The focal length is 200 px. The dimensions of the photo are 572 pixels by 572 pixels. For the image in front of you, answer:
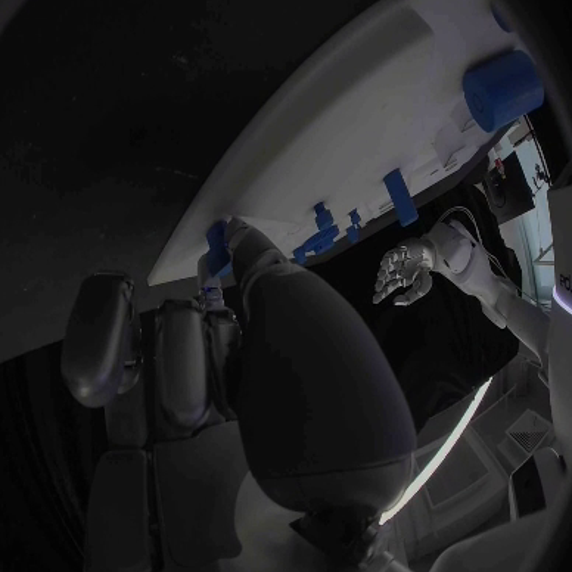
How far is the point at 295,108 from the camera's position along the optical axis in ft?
0.225

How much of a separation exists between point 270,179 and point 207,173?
3.2cm

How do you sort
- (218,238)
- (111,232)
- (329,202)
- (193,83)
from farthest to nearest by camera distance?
(329,202)
(218,238)
(111,232)
(193,83)

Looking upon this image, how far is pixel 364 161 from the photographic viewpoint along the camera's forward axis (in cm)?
11.5

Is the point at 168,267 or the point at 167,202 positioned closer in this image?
the point at 167,202

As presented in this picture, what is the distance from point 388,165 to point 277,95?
0.106 meters

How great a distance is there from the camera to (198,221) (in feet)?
0.365

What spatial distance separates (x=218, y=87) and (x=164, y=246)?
0.101 metres

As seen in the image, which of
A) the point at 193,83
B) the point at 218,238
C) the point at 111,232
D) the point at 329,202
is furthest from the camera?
the point at 329,202

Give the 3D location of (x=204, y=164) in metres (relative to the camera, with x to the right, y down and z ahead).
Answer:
(-0.037, -0.046, 0.082)

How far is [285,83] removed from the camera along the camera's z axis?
0.211 feet

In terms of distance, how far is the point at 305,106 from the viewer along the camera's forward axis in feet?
0.220

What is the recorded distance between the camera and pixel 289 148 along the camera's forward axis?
76 millimetres

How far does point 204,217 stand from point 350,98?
0.297ft

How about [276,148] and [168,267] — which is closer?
[276,148]

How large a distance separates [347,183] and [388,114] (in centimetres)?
6.3

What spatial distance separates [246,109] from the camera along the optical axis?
2.68 inches

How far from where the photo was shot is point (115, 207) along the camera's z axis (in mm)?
67

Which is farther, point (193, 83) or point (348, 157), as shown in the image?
point (348, 157)

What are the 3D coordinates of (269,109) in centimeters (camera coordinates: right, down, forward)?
(-0.5, -5.9, 7.1)

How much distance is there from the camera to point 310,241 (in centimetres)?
29.5

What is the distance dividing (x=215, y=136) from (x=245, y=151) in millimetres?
15

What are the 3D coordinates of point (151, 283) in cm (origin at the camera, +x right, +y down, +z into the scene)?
(-12.4, -0.3, 15.6)
